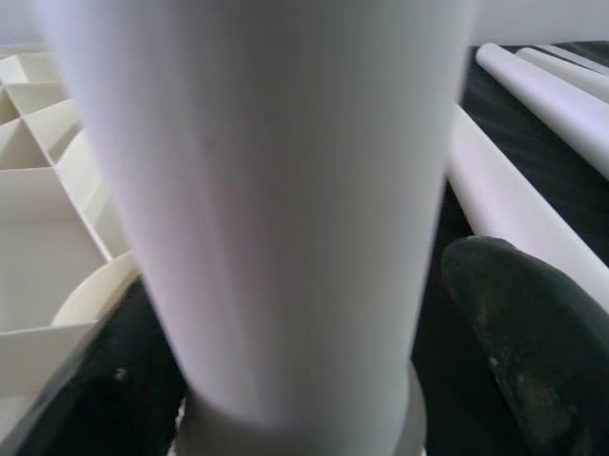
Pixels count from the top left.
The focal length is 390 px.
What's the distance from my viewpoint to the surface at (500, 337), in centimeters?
7.2
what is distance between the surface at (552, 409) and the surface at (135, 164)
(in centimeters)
7.5
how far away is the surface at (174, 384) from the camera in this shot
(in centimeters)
6.5
